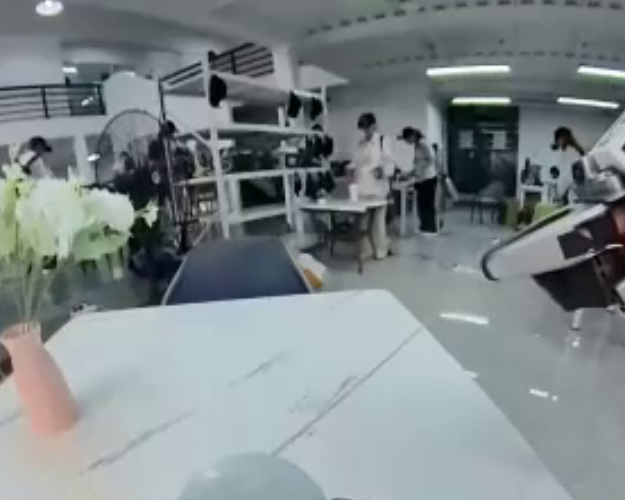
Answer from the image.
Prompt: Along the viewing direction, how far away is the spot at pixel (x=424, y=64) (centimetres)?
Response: 524.5 cm

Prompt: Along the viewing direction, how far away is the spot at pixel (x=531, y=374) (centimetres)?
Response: 174.6 cm

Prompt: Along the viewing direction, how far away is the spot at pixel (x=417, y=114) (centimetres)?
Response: 540.7 cm

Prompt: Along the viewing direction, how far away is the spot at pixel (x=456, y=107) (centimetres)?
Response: 597.7 cm

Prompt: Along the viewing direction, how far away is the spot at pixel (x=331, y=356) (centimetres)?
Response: 47.8 cm

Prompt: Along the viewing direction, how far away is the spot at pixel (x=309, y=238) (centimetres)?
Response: 447.4 cm

